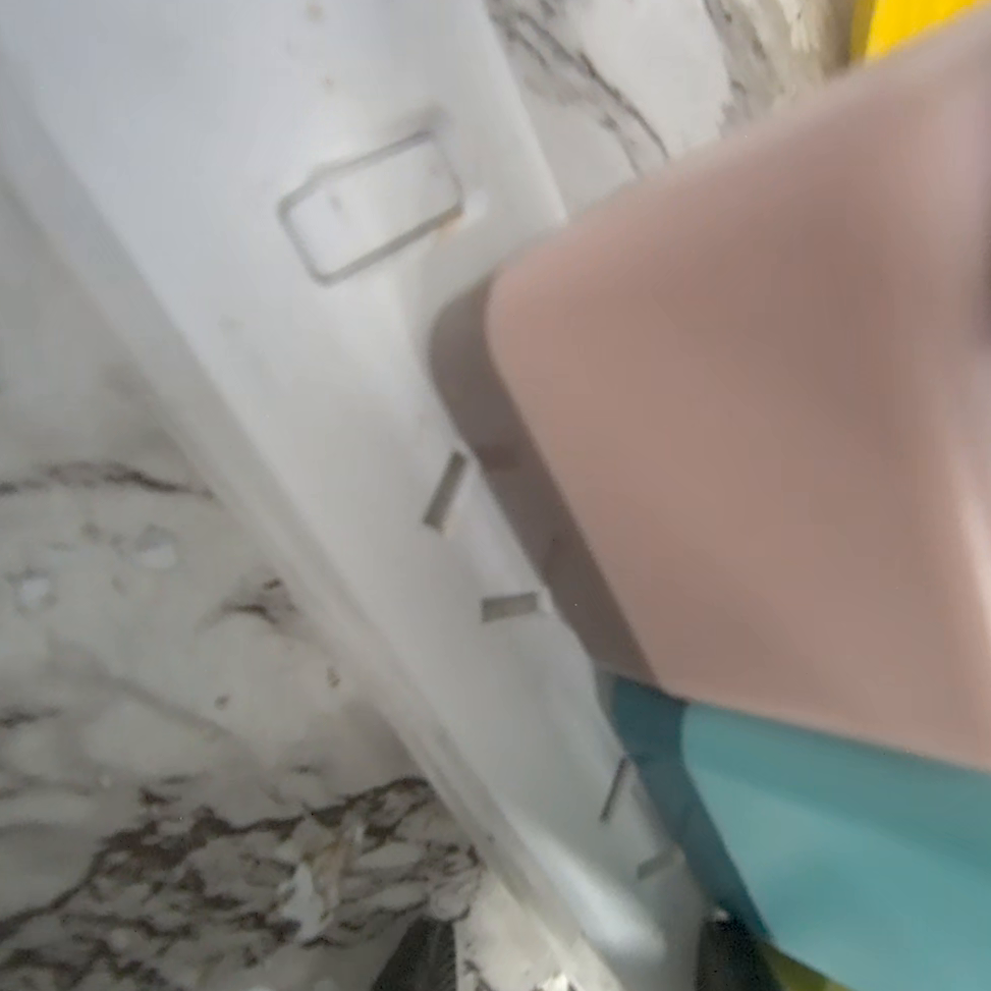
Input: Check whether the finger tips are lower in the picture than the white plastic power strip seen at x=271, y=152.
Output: yes
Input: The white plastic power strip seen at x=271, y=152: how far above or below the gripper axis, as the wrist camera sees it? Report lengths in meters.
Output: up by 0.092
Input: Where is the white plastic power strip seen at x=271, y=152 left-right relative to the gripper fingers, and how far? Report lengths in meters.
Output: left by 0.032
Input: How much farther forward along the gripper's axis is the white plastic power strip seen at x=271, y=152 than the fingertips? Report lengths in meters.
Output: 0.024
